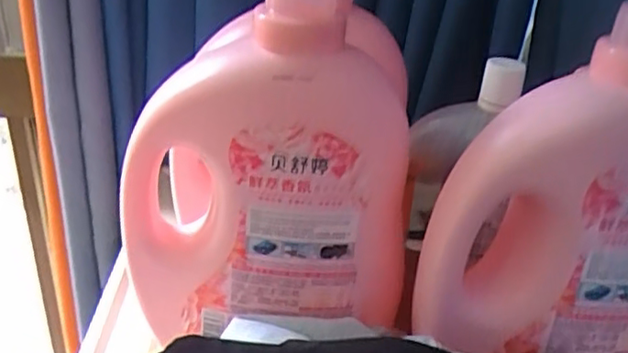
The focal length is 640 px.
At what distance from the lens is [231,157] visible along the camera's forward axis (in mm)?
471

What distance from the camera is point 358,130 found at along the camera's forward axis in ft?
1.496

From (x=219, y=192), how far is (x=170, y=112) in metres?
0.077

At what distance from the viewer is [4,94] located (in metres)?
0.995

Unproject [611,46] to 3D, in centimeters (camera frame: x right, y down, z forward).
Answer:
(20.9, -9.1, 43.6)

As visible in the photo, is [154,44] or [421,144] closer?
[421,144]

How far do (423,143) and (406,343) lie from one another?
202 millimetres

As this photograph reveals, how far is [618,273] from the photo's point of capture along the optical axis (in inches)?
18.02

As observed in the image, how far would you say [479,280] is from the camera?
48.4cm

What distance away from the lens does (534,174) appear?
440mm

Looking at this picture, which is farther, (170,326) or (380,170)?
(170,326)

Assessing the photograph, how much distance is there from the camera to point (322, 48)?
1.485 feet

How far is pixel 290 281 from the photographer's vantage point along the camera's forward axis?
510mm

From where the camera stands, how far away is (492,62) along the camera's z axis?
54.8cm

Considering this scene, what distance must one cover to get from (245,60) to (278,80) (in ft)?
0.132

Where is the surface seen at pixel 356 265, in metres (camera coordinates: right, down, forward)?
(0.034, 0.071, 0.510)

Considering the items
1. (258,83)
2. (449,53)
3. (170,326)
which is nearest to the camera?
(258,83)

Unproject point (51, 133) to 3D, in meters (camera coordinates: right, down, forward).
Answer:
(-0.338, -0.056, 0.834)

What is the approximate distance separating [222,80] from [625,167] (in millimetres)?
294

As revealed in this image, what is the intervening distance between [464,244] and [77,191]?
1.932 feet

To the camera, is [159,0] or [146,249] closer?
[146,249]

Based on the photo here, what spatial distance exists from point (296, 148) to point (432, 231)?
0.116m

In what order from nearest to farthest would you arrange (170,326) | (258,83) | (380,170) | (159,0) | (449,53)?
(258,83)
(380,170)
(170,326)
(449,53)
(159,0)
